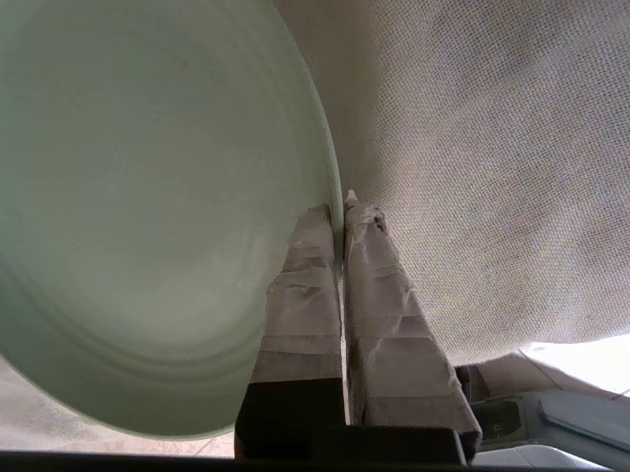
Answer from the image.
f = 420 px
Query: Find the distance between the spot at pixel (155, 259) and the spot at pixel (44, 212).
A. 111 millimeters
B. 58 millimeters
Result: B
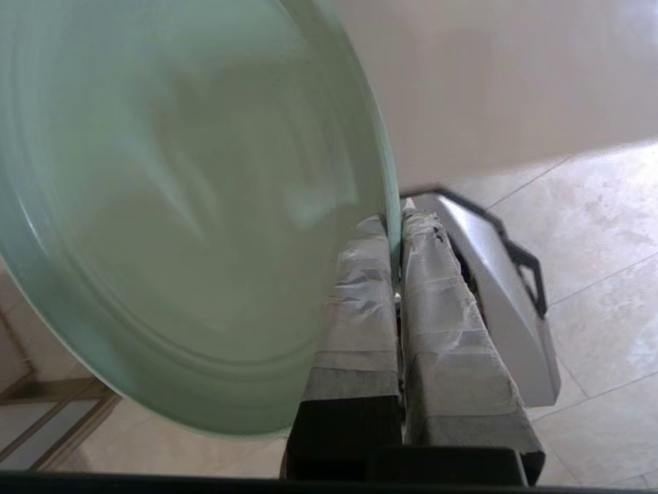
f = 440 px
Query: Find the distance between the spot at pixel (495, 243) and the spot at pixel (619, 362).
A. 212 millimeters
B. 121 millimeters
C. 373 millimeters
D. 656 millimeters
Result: D
